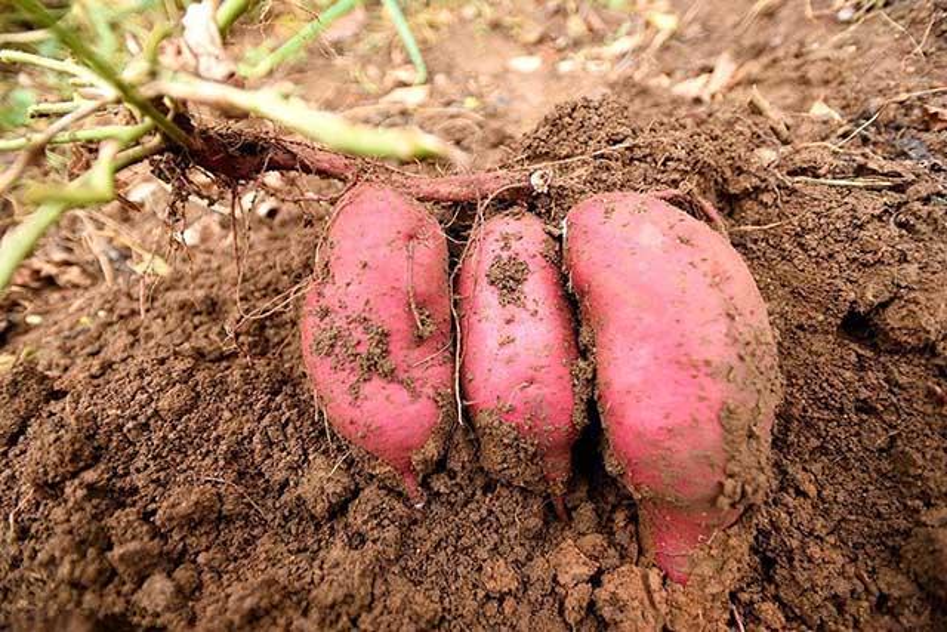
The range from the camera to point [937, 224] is 50.4 cm.
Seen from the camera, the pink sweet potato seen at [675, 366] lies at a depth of 41.6 cm.
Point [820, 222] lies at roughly 52.1 cm from the camera.
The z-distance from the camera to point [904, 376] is 46.8 cm.
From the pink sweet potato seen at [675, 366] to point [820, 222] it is 17.3 cm.
